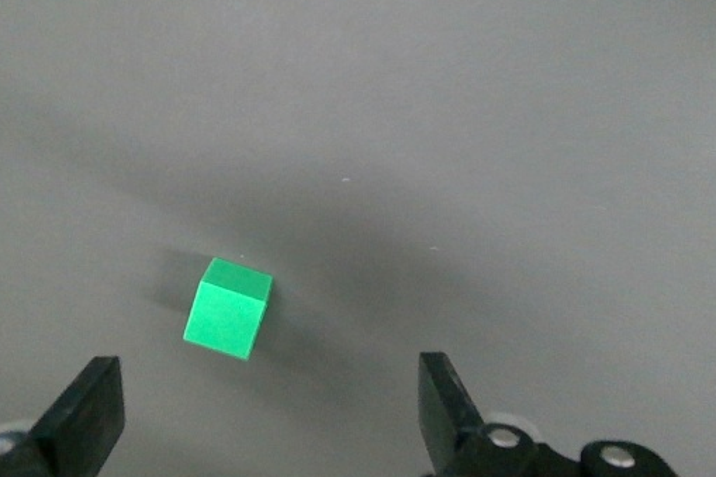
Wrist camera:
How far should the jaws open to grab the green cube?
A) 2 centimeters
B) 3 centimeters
B

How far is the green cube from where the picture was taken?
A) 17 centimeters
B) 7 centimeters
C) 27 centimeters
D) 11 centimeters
C

